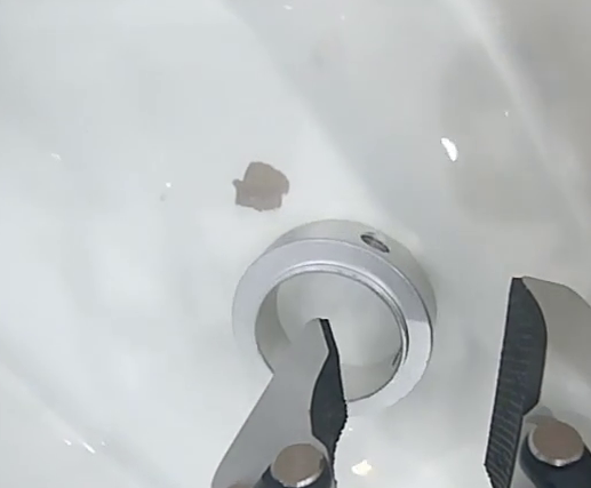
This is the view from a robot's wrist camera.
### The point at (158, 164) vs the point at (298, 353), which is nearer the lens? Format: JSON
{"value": "point at (298, 353)"}

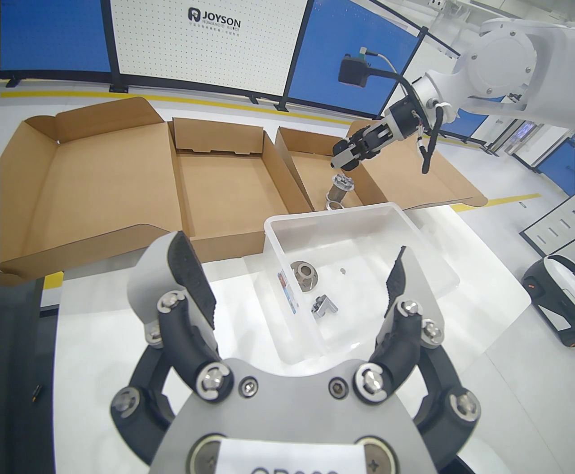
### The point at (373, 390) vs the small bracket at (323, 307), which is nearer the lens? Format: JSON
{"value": "point at (373, 390)"}

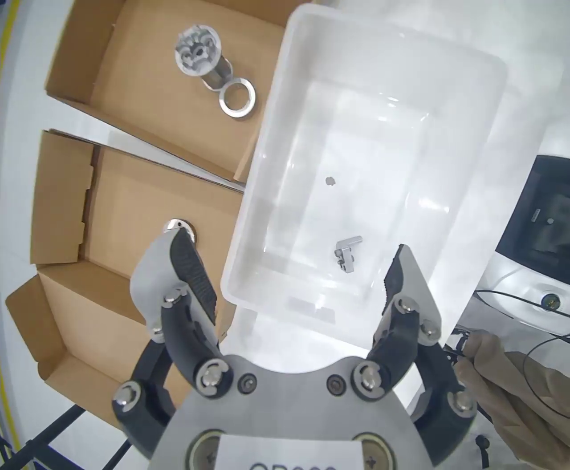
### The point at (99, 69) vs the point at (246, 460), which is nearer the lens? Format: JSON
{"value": "point at (246, 460)"}

